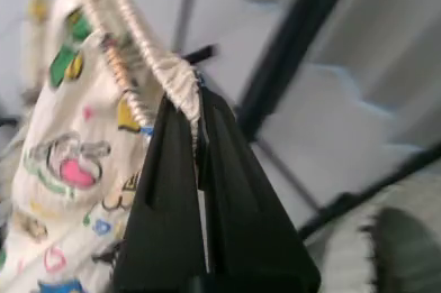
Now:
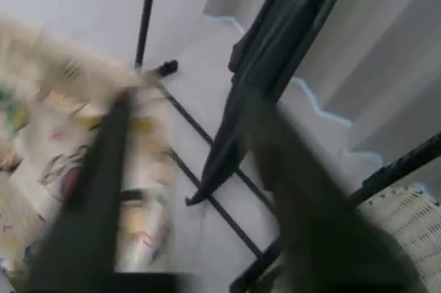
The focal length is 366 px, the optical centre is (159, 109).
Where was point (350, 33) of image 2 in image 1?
[396, 22]
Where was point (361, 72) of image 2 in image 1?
[405, 62]
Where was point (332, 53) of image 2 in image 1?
[375, 42]
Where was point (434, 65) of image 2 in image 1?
out of view
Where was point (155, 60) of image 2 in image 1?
[195, 44]
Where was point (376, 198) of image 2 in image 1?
[407, 183]
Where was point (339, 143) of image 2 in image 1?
[377, 134]
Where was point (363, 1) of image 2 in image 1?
out of view
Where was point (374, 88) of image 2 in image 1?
[418, 79]
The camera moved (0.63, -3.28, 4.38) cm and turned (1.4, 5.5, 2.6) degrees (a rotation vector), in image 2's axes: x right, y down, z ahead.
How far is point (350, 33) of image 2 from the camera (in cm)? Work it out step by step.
Same point in image 1: (396, 22)
Lens distortion: small
Corrected for the turn = (396, 22) rotated by (-1.4, -5.5, -2.6) degrees = (344, 27)
Shift in x = 344 - 350 = -6 px, too small to triangulate
Depth by eye ≈ 121.5 cm
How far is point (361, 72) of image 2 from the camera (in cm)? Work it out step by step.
Same point in image 1: (405, 62)
Lens distortion: small
Corrected for the turn = (405, 62) rotated by (-1.4, -5.5, -2.6) degrees = (354, 64)
Shift in y = 64 - 72 = -8 px, too small to triangulate
Depth by eye ≈ 121.8 cm
